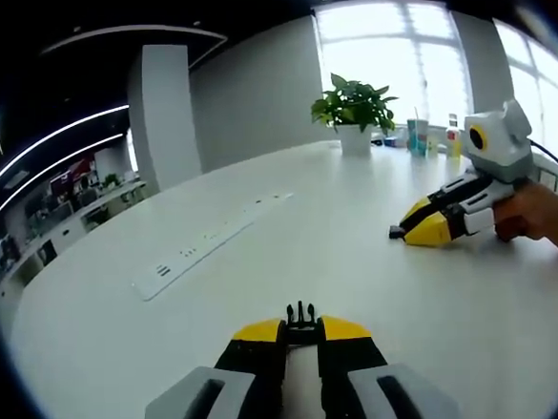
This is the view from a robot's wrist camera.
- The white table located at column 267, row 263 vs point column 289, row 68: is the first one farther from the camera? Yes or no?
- no
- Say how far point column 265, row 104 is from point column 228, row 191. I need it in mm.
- Approximately 2419 mm.
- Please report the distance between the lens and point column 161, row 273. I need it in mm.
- It's roughly 198 mm from the lens.
